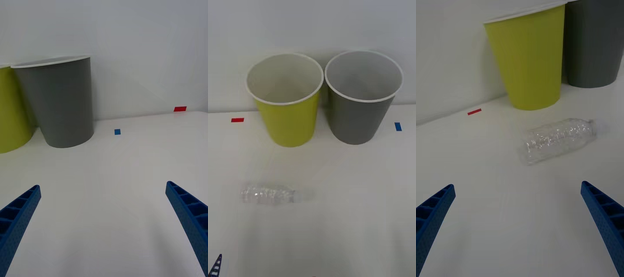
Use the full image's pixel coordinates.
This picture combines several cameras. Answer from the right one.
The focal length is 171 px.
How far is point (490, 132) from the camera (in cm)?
44.5
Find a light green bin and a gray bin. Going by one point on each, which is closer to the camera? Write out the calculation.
Light green bin: at (528, 59), depth ~ 39.1 cm
Gray bin: at (593, 41), depth ~ 44.1 cm
Depths: 39.1 < 44.1
Answer: light green bin
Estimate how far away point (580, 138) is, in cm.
32.8
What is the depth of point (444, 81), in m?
0.520
